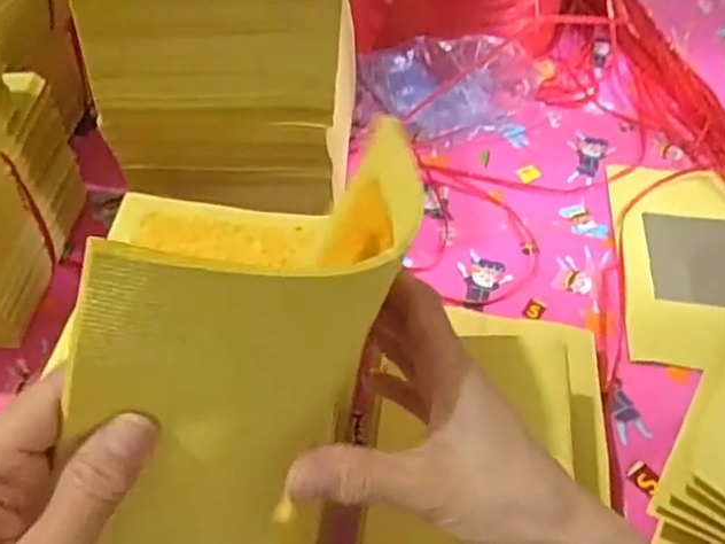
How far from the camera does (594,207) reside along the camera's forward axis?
658 millimetres

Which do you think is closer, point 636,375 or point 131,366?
point 131,366

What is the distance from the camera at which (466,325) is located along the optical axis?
52.8cm

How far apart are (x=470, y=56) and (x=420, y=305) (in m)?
0.458

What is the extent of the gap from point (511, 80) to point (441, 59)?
0.250 feet

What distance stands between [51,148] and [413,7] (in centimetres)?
36.2

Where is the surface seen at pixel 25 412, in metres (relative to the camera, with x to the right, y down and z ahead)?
(-0.106, 0.044, 0.228)

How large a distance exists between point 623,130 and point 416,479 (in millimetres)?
563

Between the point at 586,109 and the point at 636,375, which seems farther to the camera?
the point at 586,109

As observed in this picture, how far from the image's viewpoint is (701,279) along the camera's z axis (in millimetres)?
615

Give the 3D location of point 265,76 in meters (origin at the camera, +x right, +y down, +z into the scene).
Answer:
(-0.064, -0.129, 0.474)

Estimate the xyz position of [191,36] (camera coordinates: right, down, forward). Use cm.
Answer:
(-10.8, -14.8, 45.3)

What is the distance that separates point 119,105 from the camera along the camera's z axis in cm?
48.8

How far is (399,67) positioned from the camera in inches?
27.63

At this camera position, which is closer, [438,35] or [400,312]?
[400,312]

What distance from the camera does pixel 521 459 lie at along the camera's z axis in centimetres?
28.4

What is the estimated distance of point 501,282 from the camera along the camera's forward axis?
602mm

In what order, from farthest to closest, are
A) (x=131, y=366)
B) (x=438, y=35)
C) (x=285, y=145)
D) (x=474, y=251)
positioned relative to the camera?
(x=438, y=35) > (x=474, y=251) > (x=285, y=145) > (x=131, y=366)

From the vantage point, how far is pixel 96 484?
23.2cm

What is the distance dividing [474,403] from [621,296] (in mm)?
341

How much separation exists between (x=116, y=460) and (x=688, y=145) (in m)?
0.646

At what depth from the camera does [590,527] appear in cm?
27.4

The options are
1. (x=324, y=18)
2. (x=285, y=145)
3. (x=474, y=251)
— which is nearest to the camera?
(x=324, y=18)
